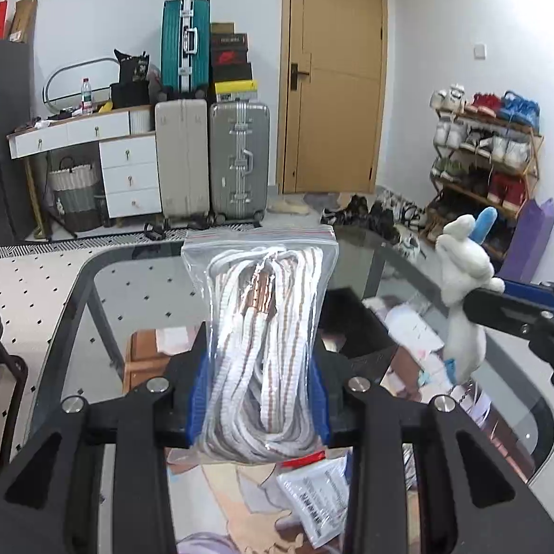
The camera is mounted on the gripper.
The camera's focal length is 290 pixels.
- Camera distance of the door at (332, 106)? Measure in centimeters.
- 206.2cm or so.
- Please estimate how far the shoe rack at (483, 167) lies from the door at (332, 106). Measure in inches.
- Estimated: 50.6in.
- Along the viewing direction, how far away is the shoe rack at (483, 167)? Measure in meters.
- 1.220m or so.
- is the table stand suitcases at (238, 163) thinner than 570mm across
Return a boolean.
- true
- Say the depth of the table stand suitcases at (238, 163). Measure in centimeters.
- Somewhere near 162.9cm.
